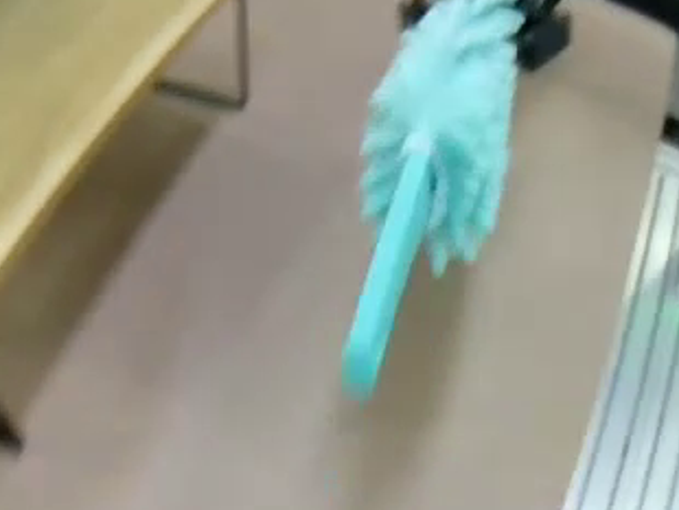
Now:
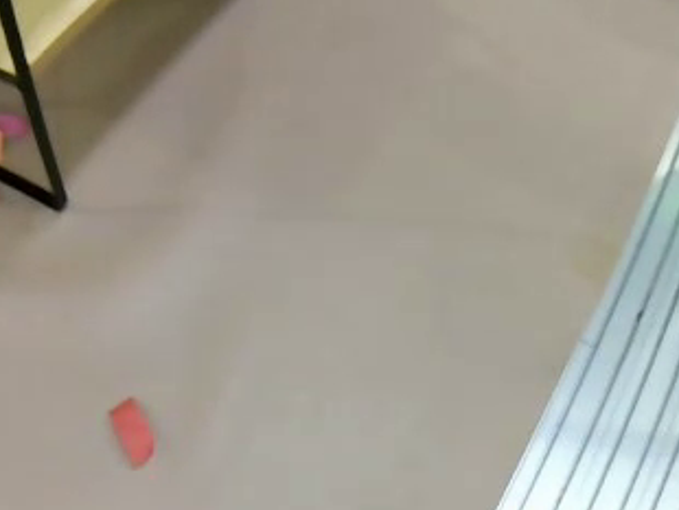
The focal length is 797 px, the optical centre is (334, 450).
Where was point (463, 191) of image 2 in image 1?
[424, 372]
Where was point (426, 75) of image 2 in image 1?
[372, 248]
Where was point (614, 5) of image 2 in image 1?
[557, 129]
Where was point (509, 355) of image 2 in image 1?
out of view
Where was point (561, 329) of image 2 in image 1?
[542, 503]
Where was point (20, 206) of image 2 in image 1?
out of view
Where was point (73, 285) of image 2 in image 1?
out of view
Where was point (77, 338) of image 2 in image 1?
out of view
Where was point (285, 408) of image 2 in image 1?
out of view
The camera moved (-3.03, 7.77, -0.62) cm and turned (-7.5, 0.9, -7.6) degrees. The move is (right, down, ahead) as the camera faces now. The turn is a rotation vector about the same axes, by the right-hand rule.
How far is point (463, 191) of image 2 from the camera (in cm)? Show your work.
Same point in image 1: (424, 372)
Lens distortion: too large to triangulate
Estimated depth: about 62.1 cm
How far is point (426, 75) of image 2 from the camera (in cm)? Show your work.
Same point in image 1: (372, 248)
Lens distortion: too large to triangulate
Estimated depth: about 64.9 cm
